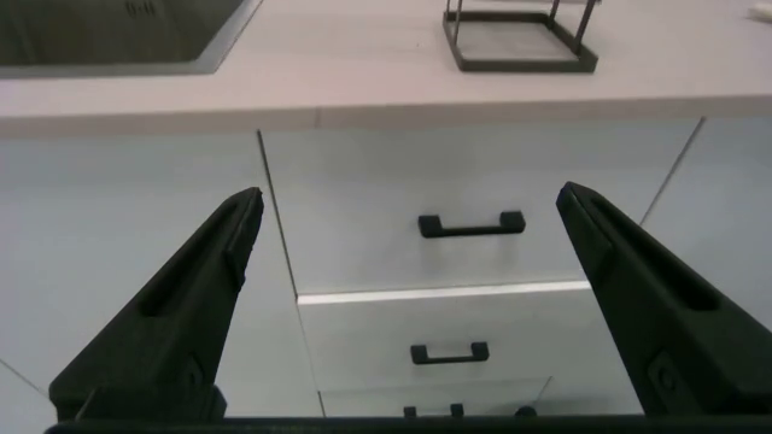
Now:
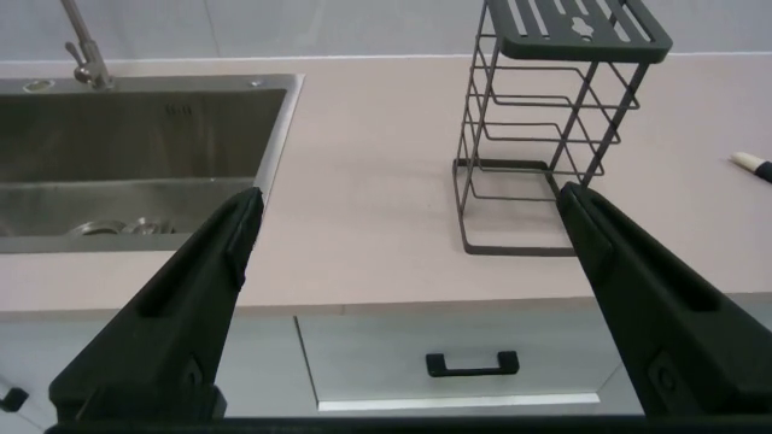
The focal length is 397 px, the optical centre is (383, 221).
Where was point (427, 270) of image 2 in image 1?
[416, 80]
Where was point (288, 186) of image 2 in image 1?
[258, 34]
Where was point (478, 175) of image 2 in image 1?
[470, 26]
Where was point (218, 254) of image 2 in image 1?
on the gripper
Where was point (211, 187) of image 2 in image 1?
hidden
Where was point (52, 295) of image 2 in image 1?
out of view
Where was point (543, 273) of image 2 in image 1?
[550, 81]
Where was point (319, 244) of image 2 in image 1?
[290, 66]
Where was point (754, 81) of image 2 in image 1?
out of view
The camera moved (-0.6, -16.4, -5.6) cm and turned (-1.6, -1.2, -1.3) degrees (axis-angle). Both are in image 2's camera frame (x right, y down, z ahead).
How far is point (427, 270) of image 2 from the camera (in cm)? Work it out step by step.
Same point in image 1: (416, 80)
Lens distortion: small
Corrected for the turn = (416, 80) rotated by (1.6, 1.2, 1.3) degrees = (428, 68)
Shift in y = 68 - 270 = -202 px
Pixels from centre = 68 - 221 = -153 px
Depth = (focal length * move down - pixels from centre * move ahead) / shift = (397 * (-16.4) - (-153) * (-5.6)) / (-202) = (-6510.8 - 856.8) / (-202) = -7367.6 / (-202) = 36.5 cm
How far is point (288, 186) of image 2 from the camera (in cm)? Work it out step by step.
Same point in image 1: (258, 34)
Lens distortion: small
Corrected for the turn = (258, 34) rotated by (1.6, 1.2, 1.3) degrees = (270, 19)
Shift in y = 19 - 186 = -167 px
Pixels from centre = 19 - 221 = -202 px
Depth = (focal length * move down - pixels from centre * move ahead) / shift = (397 * (-16.4) - (-202) * (-5.6)) / (-167) = (-6510.8 - 1131.2) / (-167) = -7642 / (-167) = 45.8 cm
